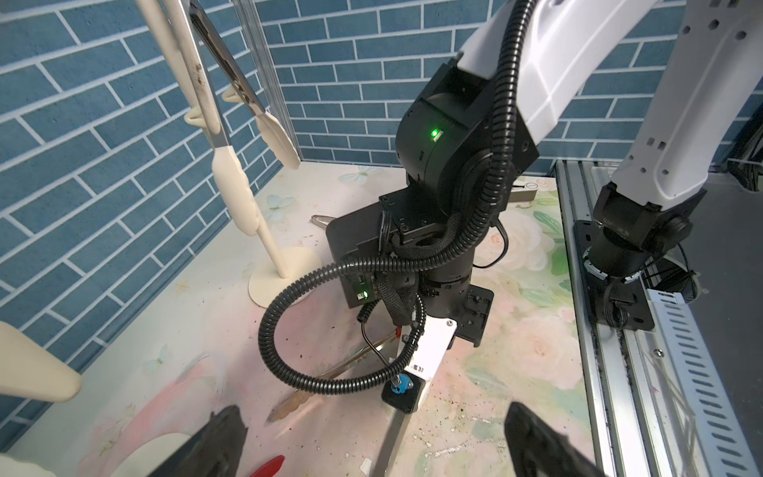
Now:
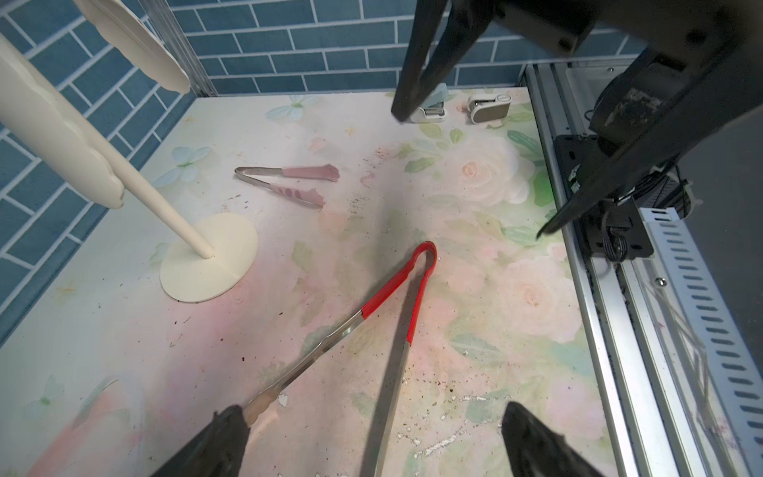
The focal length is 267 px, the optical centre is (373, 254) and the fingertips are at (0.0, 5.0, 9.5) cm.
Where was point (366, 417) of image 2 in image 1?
[389, 417]
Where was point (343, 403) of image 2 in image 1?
[373, 404]
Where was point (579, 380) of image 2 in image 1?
[574, 422]
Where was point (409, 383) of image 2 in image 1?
[427, 397]
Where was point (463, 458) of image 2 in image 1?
[465, 465]
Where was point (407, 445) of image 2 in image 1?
[420, 445]
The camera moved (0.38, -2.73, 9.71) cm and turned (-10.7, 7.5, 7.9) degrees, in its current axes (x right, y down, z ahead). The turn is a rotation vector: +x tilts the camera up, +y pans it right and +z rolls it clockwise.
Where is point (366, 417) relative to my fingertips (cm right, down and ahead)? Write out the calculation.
Same point in image 1: (389, 417)
Lens distortion: small
Without the rotation = (389, 417) rotated by (10.7, -7.5, -7.9) degrees = (371, 354)
Disparity in y = 354 - 417 = -63 px
Pixels from centre = 354 - 254 = 100 px
Depth = (focal length * move down - pixels from centre * move ahead) / disparity = (267 * (-2.73) - 100 * 9.71) / (-63) = (-728.91 - 971) / (-63) = -1699.91 / (-63) = 27.0 cm
Right of the camera: about -0.7 cm
Down from the camera: about 15.3 cm
Offset = (right, down, depth) - fingertips = (-0.7, 15.3, 27.0) - (0.0, 5.0, 9.5) = (-0.7, 10.3, 17.5) cm
Between the fingers? no
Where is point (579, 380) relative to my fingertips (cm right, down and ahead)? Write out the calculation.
Same point in image 1: (574, 422)
Lens distortion: small
Without the rotation = (574, 422) rotated by (10.7, -7.5, -7.9) degrees = (525, 327)
Disparity in x = 525 - 579 = -54 px
Pixels from centre = 525 - 373 = 152 px
Depth = (focal length * move right - pixels from centre * move ahead) / disparity = (267 * 0.38 - 152 * 9.71) / (-54) = (101.46 - 1475.92) / (-54) = -1374.46 / (-54) = 25.5 cm
Right of the camera: about 19.8 cm
Down from the camera: about 11.2 cm
Offset = (right, down, depth) - fingertips = (19.8, 11.2, 25.5) - (0.0, 5.0, 9.5) = (19.8, 6.2, 16.0) cm
Between the fingers? no
